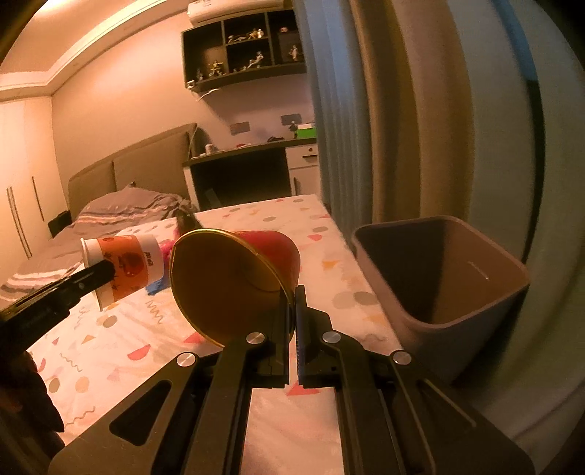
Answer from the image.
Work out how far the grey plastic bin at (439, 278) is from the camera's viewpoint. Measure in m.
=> Approx. 0.40 metres
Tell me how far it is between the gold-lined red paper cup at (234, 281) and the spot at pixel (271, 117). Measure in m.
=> Approx. 1.94 metres
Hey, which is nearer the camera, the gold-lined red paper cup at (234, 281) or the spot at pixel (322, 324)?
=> The spot at pixel (322, 324)
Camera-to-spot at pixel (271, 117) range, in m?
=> Approx. 1.75 metres
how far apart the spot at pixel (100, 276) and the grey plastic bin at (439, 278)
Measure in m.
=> Approx. 0.54 metres
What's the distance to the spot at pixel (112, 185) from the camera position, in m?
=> Approx. 1.61 metres
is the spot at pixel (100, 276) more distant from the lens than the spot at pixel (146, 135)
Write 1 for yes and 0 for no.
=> 0
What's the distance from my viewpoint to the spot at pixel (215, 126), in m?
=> Approx. 1.74 metres
